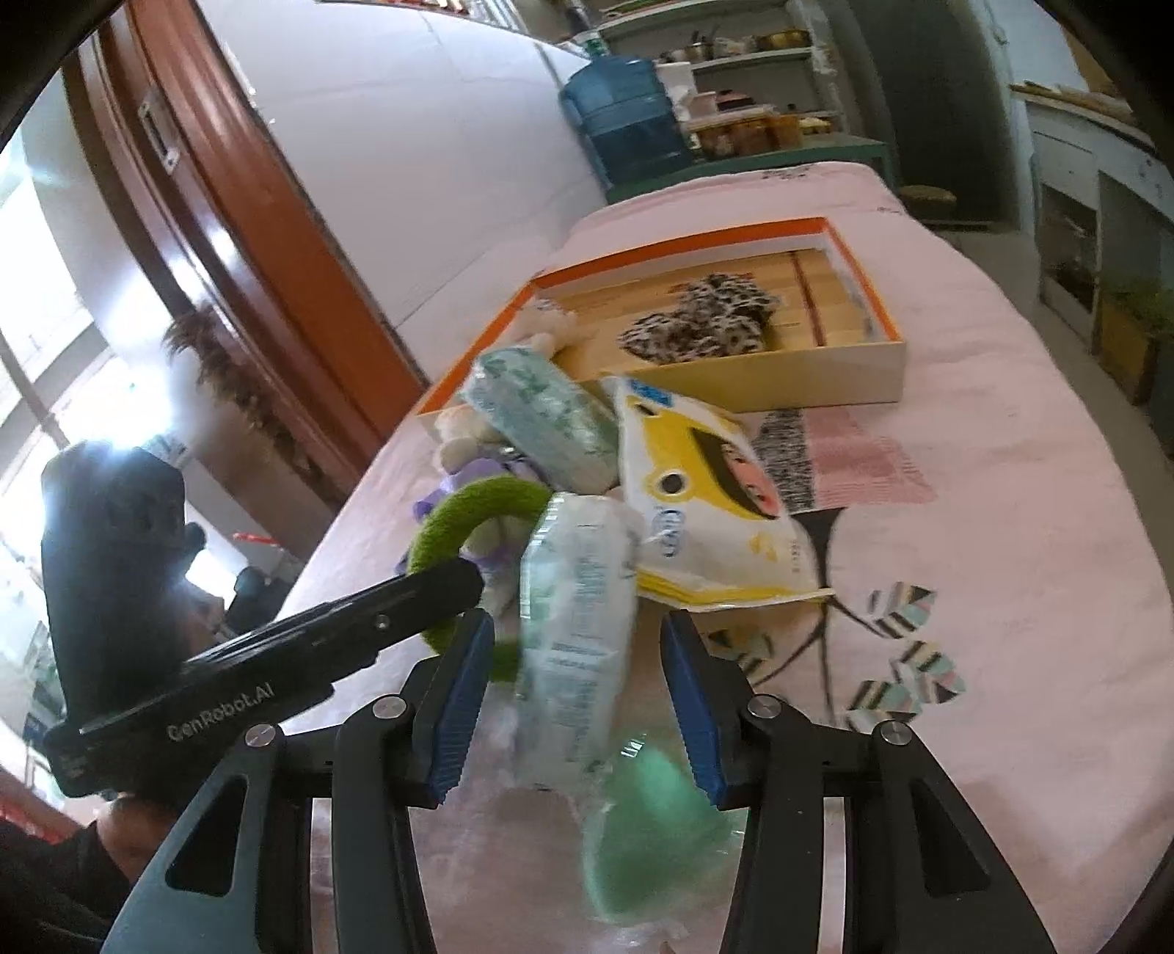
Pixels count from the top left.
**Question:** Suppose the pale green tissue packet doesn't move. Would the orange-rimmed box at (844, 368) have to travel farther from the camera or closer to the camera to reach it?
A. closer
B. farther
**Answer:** A

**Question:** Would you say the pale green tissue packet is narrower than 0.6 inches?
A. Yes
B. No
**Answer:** B

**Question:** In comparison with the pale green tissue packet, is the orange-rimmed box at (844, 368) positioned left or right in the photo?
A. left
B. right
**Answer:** B

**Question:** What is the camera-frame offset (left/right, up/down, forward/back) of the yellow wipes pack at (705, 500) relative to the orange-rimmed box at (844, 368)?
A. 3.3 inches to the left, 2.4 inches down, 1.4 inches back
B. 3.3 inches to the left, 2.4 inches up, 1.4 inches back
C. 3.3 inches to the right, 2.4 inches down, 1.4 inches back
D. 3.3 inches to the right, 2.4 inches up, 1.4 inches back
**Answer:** A

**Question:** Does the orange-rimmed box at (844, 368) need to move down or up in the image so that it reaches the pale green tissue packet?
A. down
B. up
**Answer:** A

